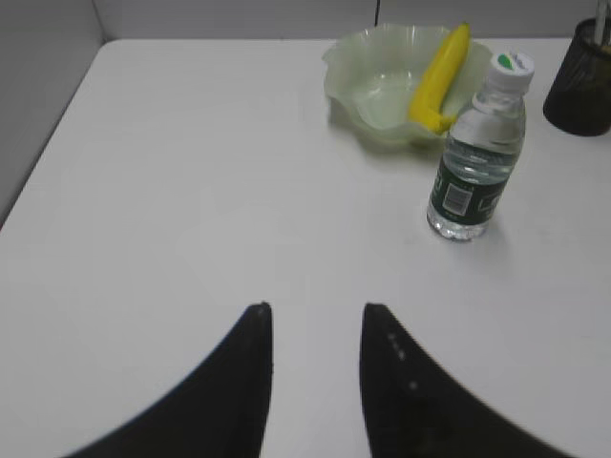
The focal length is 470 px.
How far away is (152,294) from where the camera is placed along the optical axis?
40.9cm

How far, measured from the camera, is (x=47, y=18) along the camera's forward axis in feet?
1.809

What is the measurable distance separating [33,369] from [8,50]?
1.059 ft

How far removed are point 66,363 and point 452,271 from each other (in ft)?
1.083

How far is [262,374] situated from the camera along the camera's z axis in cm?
9.9

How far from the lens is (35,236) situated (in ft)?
1.482

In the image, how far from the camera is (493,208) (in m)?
0.421

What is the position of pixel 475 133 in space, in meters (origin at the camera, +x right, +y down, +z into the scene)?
(0.132, -0.061, 0.365)

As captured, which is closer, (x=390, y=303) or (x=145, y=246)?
(x=390, y=303)

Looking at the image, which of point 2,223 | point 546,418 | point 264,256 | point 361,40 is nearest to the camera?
point 546,418

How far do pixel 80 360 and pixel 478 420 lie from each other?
0.370 metres

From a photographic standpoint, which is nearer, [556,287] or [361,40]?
[556,287]

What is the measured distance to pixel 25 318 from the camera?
0.393 m

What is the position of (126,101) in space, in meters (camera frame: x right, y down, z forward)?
(-0.226, -0.139, 0.598)

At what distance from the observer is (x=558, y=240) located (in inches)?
17.67

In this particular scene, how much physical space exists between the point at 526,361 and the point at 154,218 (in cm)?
35.4

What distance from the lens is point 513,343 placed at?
38.0cm

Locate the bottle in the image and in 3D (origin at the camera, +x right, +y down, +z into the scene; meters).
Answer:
(476, 162), at (0.137, -0.039, 0.378)
